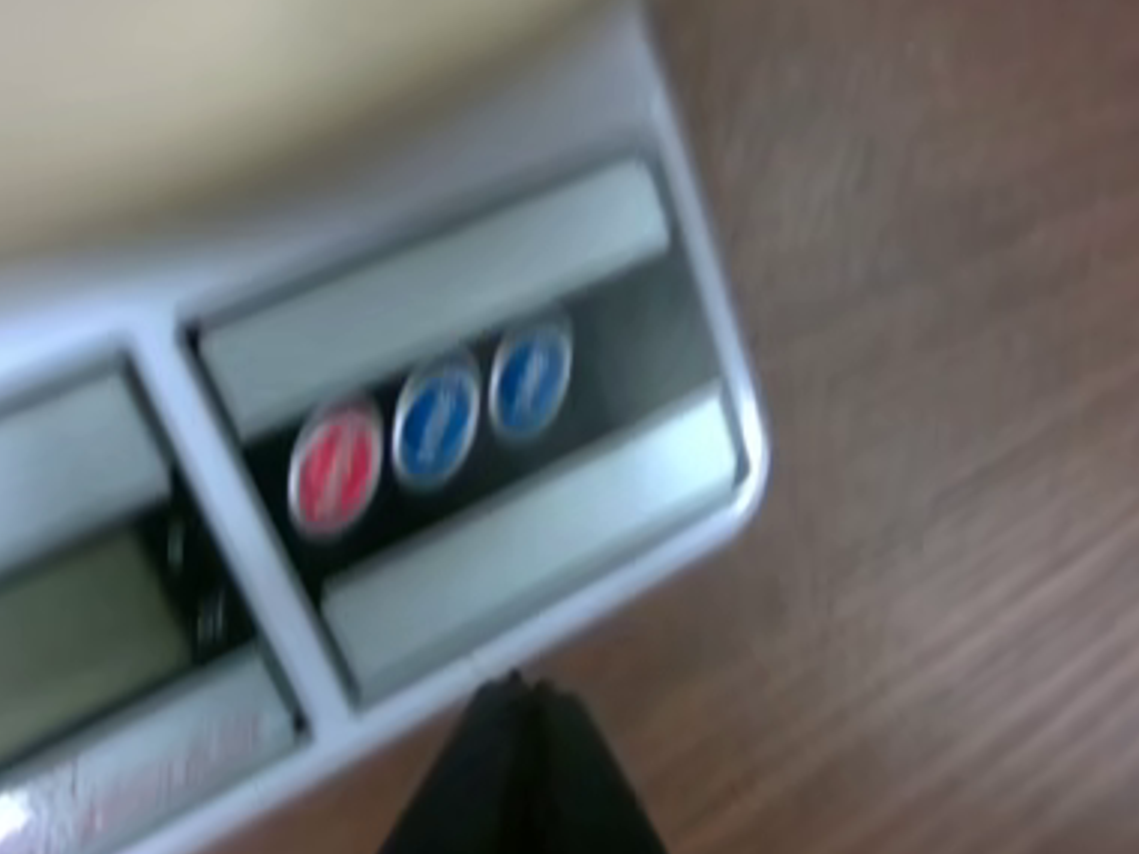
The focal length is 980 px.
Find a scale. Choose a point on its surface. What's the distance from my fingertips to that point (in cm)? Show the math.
Where the fingertips would meet: at (534, 735), depth ≈ 9.5 cm
Scale: at (70, 534), depth ≈ 11.0 cm
Ahead = object depth − fingertip depth = 11.0 − 9.5 = 1.5 cm
Right of the fingertips ≈ -5.3 cm
Down from the fingertips ≈ -1.7 cm
Total distance = √(ahead² + right² + down²) = √(1.5² + (-5.3)² + (-1.7)²) = 5.8 cm
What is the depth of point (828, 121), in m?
0.171
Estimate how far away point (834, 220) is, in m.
0.172
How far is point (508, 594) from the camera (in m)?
0.135
